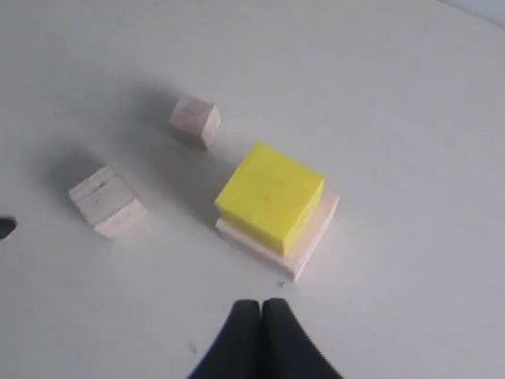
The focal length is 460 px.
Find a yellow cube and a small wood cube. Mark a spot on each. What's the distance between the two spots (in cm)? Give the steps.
Yellow cube: at (270, 198), depth ≈ 33.4 cm
Small wood cube: at (108, 204), depth ≈ 45.0 cm
Difference across the image ≈ 15.4 cm
Depth difference = 45.0 - 33.4 = 11.6 cm
Total distance = sqrt(difference across the image^2 + depth difference^2) = sqrt(15.4^2 + 11.6^2) = 19.3 cm
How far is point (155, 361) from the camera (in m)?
0.449
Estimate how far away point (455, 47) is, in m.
0.514
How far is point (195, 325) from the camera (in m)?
0.454
